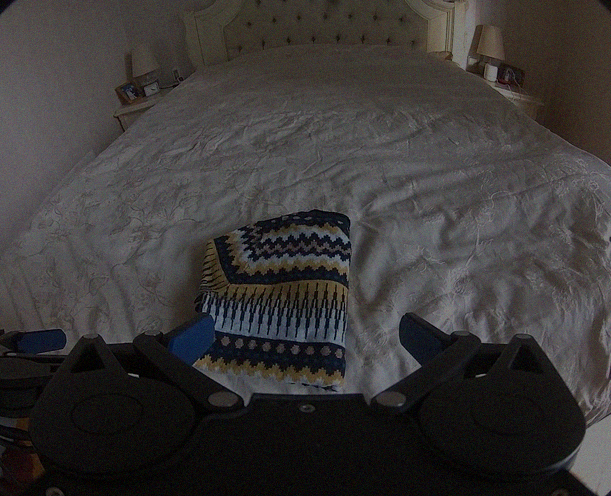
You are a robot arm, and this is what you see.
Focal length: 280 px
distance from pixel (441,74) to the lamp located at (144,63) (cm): 190.8
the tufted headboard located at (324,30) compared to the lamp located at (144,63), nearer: tufted headboard
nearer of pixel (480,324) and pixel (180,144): pixel (480,324)
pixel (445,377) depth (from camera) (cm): 6.5
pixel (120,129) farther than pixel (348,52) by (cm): 68.6
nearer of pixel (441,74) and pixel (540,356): pixel (540,356)
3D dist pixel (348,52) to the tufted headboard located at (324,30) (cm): 29.4
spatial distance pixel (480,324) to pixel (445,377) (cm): 33.9
